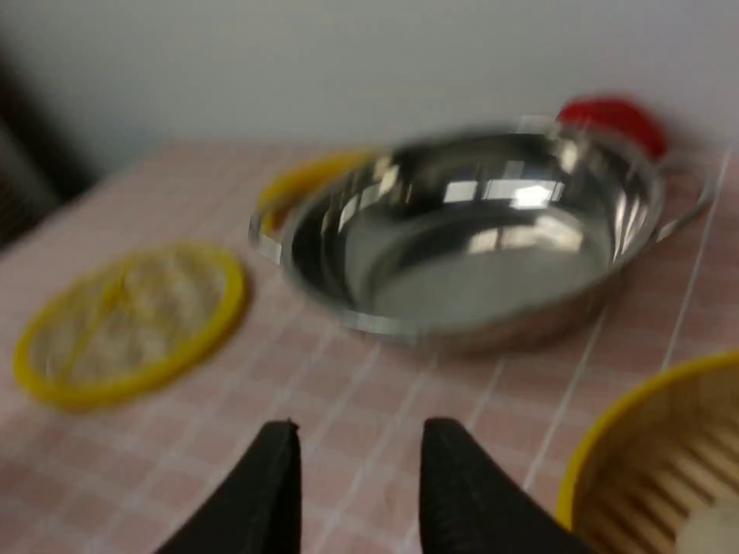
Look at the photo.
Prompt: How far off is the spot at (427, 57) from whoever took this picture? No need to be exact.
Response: ~598 millimetres

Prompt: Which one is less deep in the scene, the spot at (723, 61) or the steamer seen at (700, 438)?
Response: the steamer seen at (700, 438)

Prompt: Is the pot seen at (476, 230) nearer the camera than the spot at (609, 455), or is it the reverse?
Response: the spot at (609, 455)

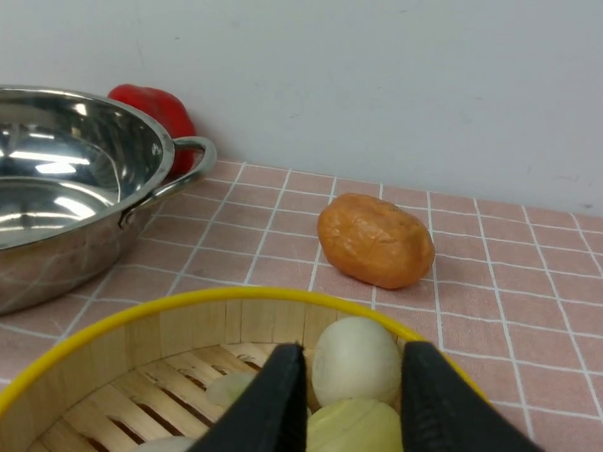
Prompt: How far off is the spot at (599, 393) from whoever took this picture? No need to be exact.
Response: ~290 millimetres

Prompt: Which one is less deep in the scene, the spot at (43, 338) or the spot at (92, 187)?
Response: the spot at (43, 338)

